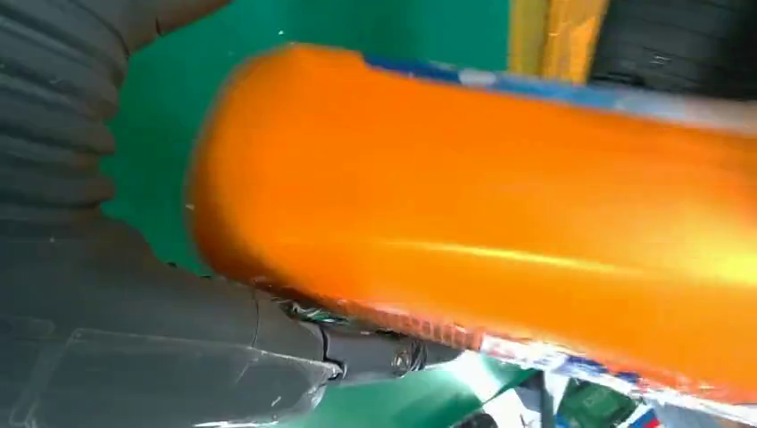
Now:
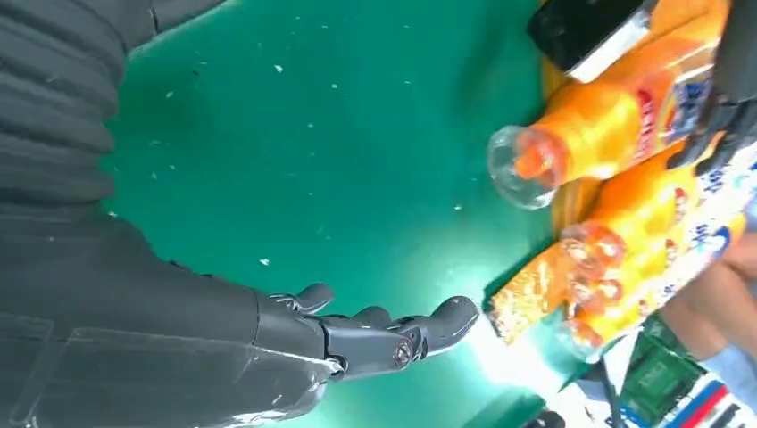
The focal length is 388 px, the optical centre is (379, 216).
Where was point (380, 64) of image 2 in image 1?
[335, 22]
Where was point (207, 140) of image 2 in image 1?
[135, 64]
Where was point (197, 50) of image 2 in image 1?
out of view
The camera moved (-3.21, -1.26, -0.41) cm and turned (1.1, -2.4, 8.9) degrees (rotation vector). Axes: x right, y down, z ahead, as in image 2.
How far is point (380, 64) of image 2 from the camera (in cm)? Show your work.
In image 1: (335, 22)
Lens distortion: small
Corrected for the turn = (335, 22) rotated by (-1.1, 2.4, -8.9) degrees = (323, 40)
Disparity in x = 323 - 380 = -57 px
Pixels from centre = 323 - 379 = -56 px
Depth = (focal length · move right - pixels from centre · move ahead) / disparity = (388 · (-3.21) - (-56) · (-0.41)) / (-57) = (-1245.48 - 22.96) / (-57) = -1268.44 / (-57) = 22.3 cm
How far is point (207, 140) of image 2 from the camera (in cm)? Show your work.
In image 1: (135, 64)
Lens distortion: small
Corrected for the turn = (135, 64) rotated by (-1.1, 2.4, -8.9) degrees = (139, 113)
Disparity in x = 139 - 207 = -68 px
Pixels from centre = 139 - 379 = -240 px
Depth = (focal length · move right - pixels from centre · move ahead) / disparity = (388 · (-3.21) - (-240) · (-0.41)) / (-68) = (-1245.48 - 98.4) / (-68) = -1343.88 / (-68) = 19.8 cm
